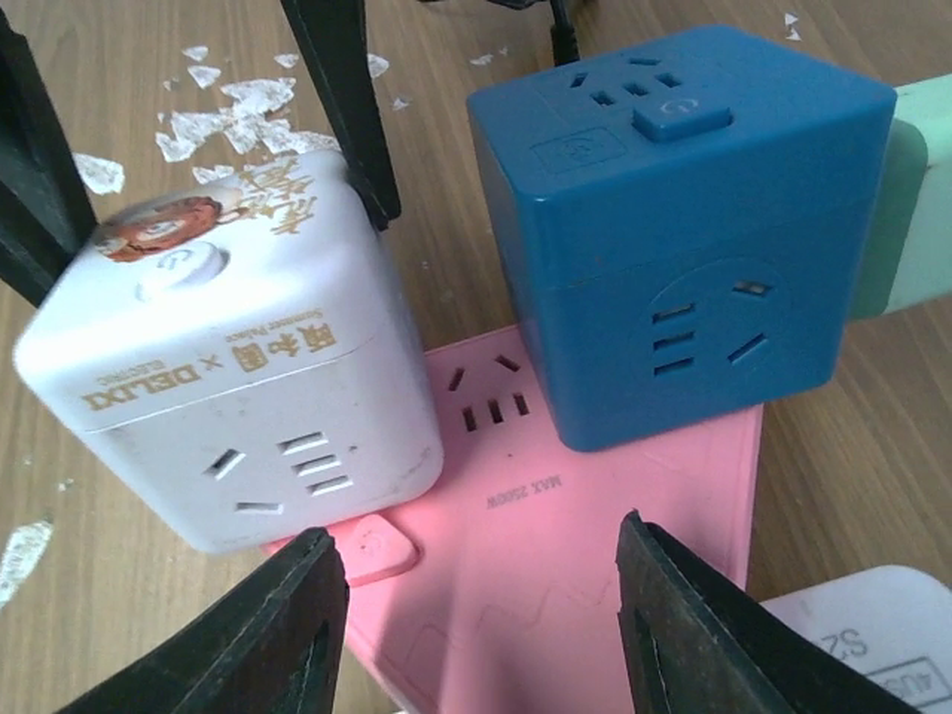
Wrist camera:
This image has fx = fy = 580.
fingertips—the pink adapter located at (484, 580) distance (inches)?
0.6 inches, roughly.
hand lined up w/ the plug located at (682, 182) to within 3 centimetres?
No.
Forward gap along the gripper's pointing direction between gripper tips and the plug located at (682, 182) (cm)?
About 1.6 centimetres.
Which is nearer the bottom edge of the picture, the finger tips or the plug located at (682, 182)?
The finger tips are closer to the bottom edge than the plug located at (682, 182).
